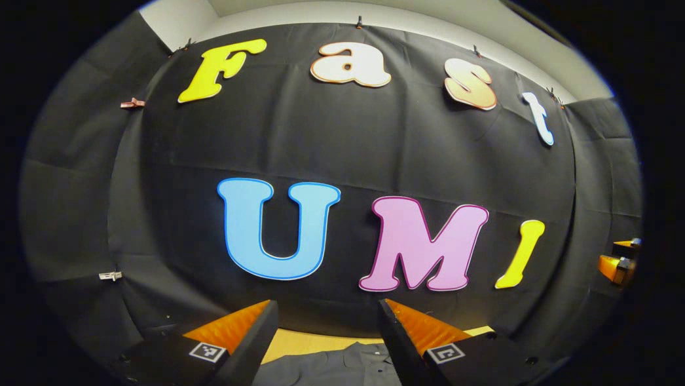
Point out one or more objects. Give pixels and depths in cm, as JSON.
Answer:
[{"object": "wooden table", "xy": [304, 343], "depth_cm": 55.6}]

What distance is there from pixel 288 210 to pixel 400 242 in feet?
0.978

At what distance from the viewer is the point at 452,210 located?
1.633 ft

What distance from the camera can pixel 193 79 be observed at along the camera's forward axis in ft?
1.584

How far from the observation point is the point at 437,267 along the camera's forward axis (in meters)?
0.505

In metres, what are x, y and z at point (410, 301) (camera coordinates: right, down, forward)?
(0.209, 0.362, 0.524)

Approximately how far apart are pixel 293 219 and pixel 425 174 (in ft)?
1.180

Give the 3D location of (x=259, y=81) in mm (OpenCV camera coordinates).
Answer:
(-236, -378, 501)

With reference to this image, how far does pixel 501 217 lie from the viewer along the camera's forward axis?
0.496 m

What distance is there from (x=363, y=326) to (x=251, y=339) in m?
0.646

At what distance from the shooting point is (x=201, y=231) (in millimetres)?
506

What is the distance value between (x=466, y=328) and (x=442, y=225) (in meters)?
0.539

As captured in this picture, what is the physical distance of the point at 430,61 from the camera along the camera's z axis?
20.31 inches

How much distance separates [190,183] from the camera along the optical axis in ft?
1.627

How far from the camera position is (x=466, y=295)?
19.95 inches
